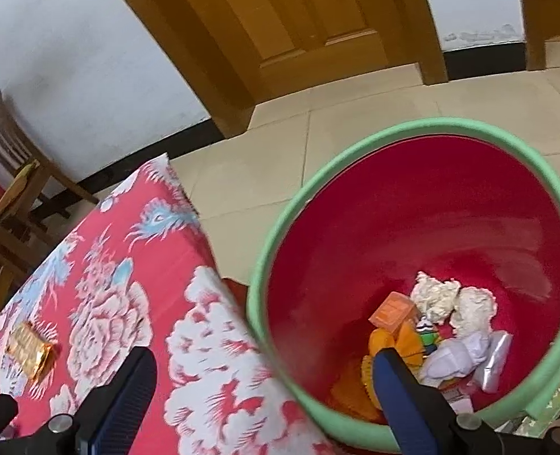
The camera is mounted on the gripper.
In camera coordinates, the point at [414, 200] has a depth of thirty-two centimetres.
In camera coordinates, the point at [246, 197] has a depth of one hundred twenty-three centimetres.
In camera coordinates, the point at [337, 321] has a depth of thirty-seven centimetres.
